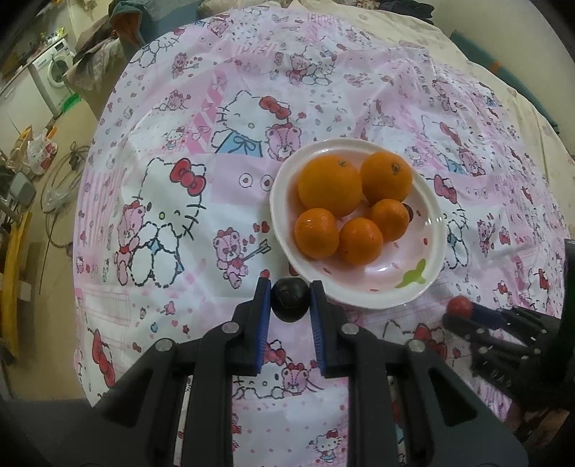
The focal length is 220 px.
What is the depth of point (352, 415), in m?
0.043
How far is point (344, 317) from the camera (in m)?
0.087
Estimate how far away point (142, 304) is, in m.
0.149
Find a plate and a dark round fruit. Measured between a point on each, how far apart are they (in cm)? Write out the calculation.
Plate: at (436, 247), depth ≈ 20.3 cm
Dark round fruit: at (289, 300), depth ≈ 10.9 cm
Difference across the image ≈ 16.1 cm
Depth difference = 20.3 − 10.9 = 9.4 cm
Total distance = √(difference across the image² + depth difference²) = √(16.1² + 9.4²) = 18.6 cm
